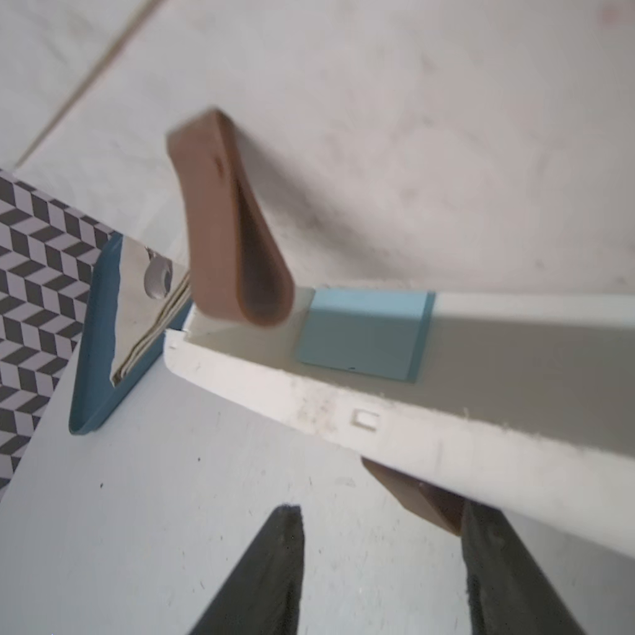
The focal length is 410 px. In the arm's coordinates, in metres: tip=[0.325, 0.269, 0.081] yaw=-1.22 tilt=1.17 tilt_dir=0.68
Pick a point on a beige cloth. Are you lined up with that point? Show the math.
Beige cloth: pixel (141, 318)
Going straight down, the gripper lands at: (479, 538)
Gap right in the picture ~ -0.296 m
Gap up in the picture ~ 0.171 m
Picture right, in the arm's axes = (cos(yaw), sin(yaw)) = (cos(-1.22), sin(-1.22)) = (0.344, -0.939)
Picture up, in the arm's axes = (-sin(yaw), cos(yaw)) = (0.939, 0.344)
Move = gap right * picture right + gap up * picture up = -0.296 * (0.344, -0.939) + 0.171 * (0.939, 0.344) = (0.059, 0.337) m
Goal = tip + move = (0.325, 0.269) + (0.059, 0.337) = (0.384, 0.606) m
Distance to move = sqrt(0.059**2 + 0.337**2) = 0.342 m
Lined up (within 0.02 m)? 0.342 >= 0.02, so no
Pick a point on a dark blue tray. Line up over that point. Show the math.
Dark blue tray: pixel (99, 395)
Going straight down, the gripper lands at: (479, 538)
Gap right in the picture ~ -0.362 m
Gap up in the picture ~ 0.120 m
Picture right, in the arm's axes = (cos(yaw), sin(yaw)) = (cos(-1.22), sin(-1.22)) = (0.344, -0.939)
Picture up, in the arm's axes = (-sin(yaw), cos(yaw)) = (0.939, 0.344)
Move = gap right * picture right + gap up * picture up = -0.362 * (0.344, -0.939) + 0.120 * (0.939, 0.344) = (-0.012, 0.381) m
Goal = tip + move = (0.325, 0.269) + (-0.012, 0.381) = (0.313, 0.650) m
Distance to move = sqrt((-0.012)**2 + 0.381**2) = 0.381 m
Lined up to begin with (within 0.02 m)? 0.381 >= 0.02, so no
